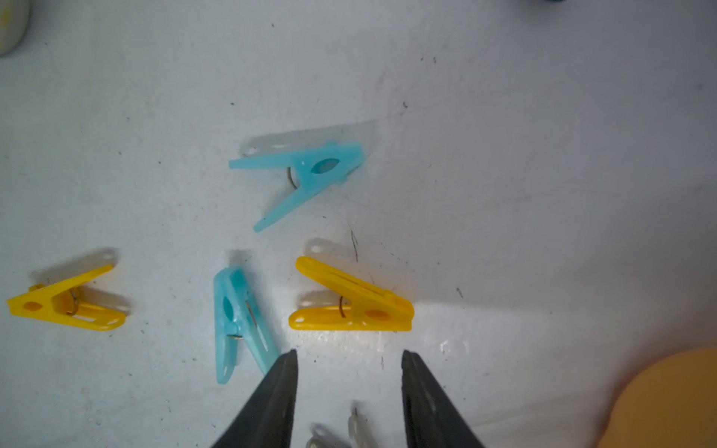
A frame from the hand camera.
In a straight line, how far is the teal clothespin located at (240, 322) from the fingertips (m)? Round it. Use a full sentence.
The gap between the jaw tips and the teal clothespin located at (240, 322) is about 0.06 m.
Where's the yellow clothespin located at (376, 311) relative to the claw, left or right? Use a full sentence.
Horizontally, the yellow clothespin located at (376, 311) is offset from the gripper to the right.
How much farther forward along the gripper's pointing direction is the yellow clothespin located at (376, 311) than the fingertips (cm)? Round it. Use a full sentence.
In the pointing direction, the distance still to close between the jaws and the yellow clothespin located at (376, 311) is 2 cm.
